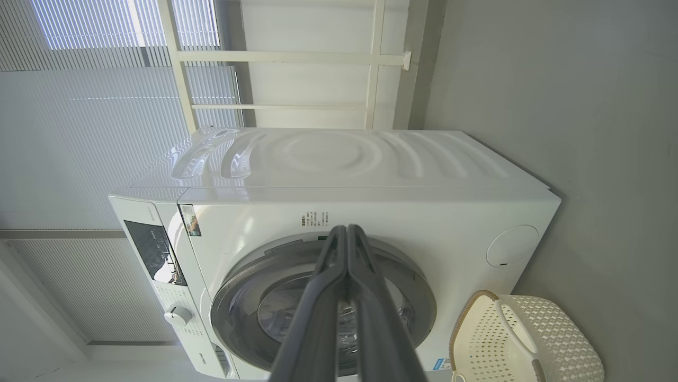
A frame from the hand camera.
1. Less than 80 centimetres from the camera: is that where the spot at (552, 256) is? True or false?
True
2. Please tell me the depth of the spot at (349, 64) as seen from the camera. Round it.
It's about 1.01 metres away.
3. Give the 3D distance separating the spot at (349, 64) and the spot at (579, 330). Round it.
The distance is about 1.01 metres.
